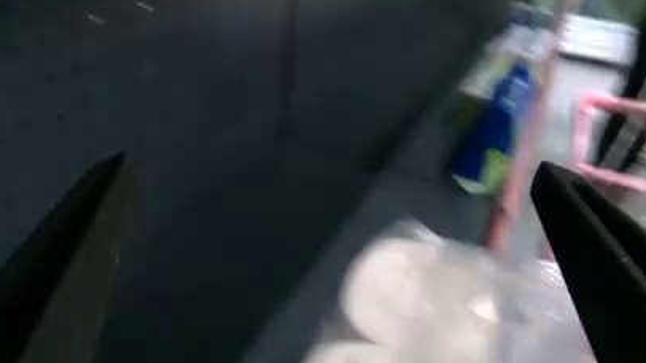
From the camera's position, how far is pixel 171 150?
517 millimetres

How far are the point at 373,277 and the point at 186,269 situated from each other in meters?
0.261

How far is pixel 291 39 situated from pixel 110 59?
0.286m

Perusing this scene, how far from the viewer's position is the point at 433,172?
66.1 centimetres

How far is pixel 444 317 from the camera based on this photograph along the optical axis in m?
0.227

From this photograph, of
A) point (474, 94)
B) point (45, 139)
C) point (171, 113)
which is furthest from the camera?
point (474, 94)

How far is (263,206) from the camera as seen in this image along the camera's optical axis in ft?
1.823

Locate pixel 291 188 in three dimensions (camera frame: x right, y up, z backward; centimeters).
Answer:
(-3.5, -0.8, -59.2)

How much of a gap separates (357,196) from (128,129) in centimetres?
25.6

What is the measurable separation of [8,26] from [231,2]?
24.6 cm

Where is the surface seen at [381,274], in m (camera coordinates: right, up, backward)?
(0.027, -0.043, -0.245)

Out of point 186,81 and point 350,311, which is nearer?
point 350,311

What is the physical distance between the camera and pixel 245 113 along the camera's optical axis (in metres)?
0.619

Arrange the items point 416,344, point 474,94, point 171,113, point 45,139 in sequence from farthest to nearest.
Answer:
point 474,94
point 171,113
point 45,139
point 416,344

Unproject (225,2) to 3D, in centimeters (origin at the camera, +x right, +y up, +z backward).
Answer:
(-9.8, 18.0, -53.3)

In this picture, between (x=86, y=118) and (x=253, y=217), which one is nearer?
(x=86, y=118)

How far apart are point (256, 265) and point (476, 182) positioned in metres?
0.298

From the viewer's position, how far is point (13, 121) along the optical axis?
356 millimetres

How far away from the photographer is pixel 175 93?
50.5 centimetres

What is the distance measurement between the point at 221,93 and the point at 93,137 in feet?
0.575

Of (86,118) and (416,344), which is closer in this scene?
(416,344)

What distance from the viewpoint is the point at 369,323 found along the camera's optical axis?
0.720ft

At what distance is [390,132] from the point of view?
0.746 meters
